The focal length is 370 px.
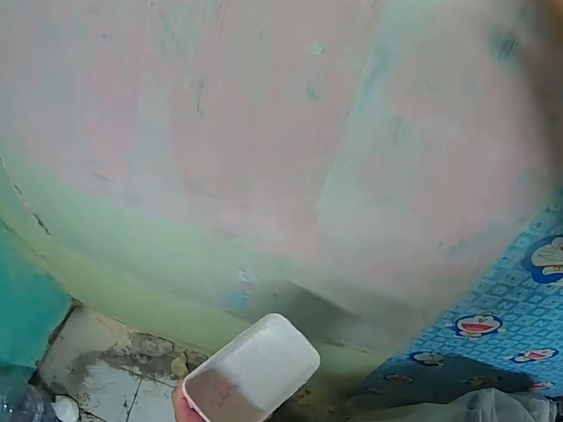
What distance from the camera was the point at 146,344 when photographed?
1.48 m

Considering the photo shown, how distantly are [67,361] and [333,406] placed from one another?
1202mm

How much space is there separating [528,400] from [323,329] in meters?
0.51

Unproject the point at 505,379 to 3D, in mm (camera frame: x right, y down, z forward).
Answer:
(614, 477, 807)

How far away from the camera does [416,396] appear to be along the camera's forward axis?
1.18m

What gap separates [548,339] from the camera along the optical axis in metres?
0.58

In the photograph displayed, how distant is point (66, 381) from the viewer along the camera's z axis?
1335 millimetres

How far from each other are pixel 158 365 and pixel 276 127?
4.655 feet

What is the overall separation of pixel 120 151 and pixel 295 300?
43.8cm

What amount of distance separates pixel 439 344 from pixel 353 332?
0.20 m

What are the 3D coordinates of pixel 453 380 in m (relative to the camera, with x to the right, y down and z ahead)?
(0.496, 0.501, 0.910)

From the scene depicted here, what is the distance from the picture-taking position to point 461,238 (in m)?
0.43

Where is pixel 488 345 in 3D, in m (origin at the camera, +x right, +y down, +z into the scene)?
(0.443, 0.296, 0.667)

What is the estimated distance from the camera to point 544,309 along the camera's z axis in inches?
19.78

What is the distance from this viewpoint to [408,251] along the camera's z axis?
49.0cm

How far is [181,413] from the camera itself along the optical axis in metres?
0.44

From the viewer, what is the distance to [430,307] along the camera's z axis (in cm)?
60.3
